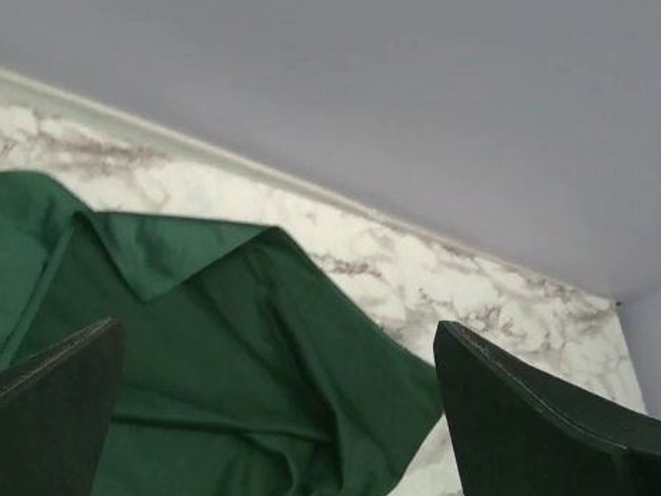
A string stretched from the spot at pixel <3, 271> to the spot at pixel <53, 327> would measure 2.3 inches.
The range offset of the spot at pixel <553, 54> beyond the spot at pixel <53, 327> is 3.8 inches.
The spot at pixel <351, 40> and the spot at pixel <208, 465> are 15.1 inches apart.
The spot at pixel <611, 301> appears at a camera distance of 38.4 inches.
